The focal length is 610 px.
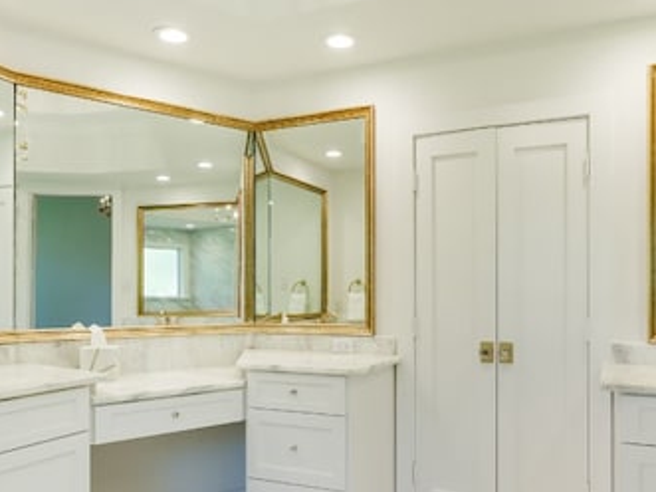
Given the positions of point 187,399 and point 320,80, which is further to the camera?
point 320,80

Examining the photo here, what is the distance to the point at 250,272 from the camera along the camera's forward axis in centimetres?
340

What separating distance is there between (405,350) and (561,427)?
0.82 meters

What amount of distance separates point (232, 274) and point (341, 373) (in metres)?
1.06

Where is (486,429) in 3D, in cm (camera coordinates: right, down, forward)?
(76, 88, 284)

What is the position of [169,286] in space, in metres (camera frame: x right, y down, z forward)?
(-0.81, 0.22, 3.16)

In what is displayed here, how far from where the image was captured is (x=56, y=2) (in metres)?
2.57

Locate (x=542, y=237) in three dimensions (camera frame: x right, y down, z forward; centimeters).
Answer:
(99, -4, 281)

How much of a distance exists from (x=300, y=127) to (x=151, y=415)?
1725 mm

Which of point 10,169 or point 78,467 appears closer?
point 78,467

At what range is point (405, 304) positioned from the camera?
3.08 meters

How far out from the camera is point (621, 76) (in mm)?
2728

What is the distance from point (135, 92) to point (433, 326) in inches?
74.1

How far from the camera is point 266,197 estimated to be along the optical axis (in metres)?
3.46

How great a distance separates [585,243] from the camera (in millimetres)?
2726

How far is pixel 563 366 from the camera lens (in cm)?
272

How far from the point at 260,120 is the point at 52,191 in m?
1.21

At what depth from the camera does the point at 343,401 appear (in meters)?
2.57

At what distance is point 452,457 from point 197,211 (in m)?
1.82

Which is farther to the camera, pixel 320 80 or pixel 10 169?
pixel 320 80

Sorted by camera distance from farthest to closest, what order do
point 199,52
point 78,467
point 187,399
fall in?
1. point 199,52
2. point 187,399
3. point 78,467

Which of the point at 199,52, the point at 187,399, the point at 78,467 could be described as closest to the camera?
the point at 78,467

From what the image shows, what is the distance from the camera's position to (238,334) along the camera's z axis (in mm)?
3368
